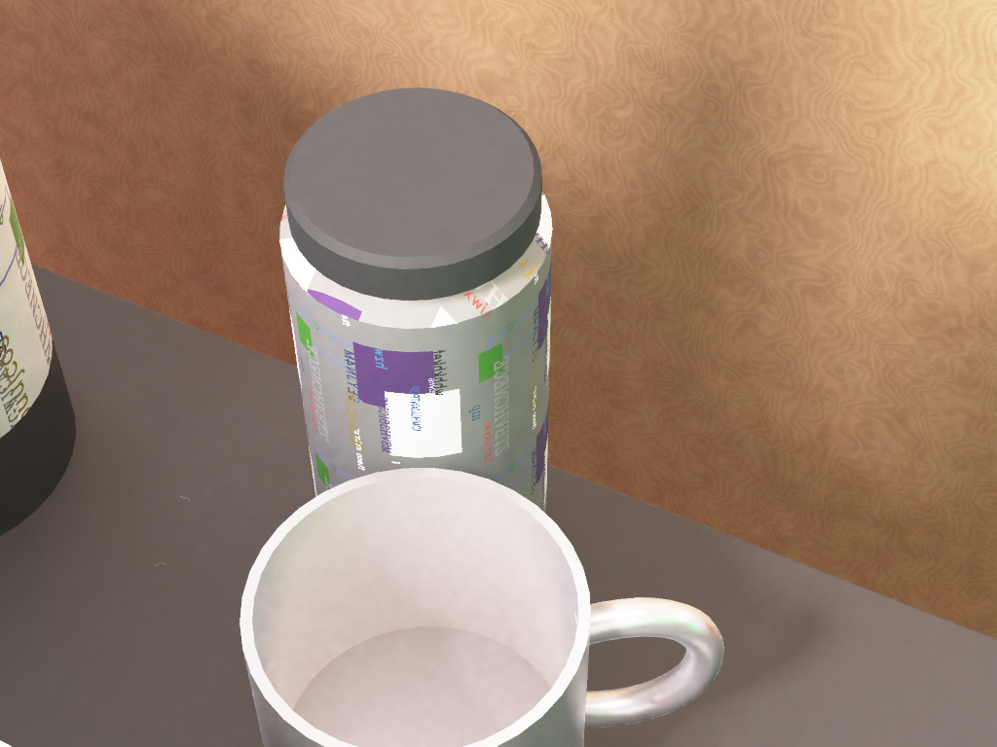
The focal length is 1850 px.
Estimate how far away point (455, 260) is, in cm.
43.4
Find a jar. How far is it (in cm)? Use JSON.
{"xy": [421, 290], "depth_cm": 43.9}
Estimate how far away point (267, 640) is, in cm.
48.2
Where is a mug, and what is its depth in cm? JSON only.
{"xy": [444, 623], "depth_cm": 53.9}
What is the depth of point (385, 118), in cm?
46.3
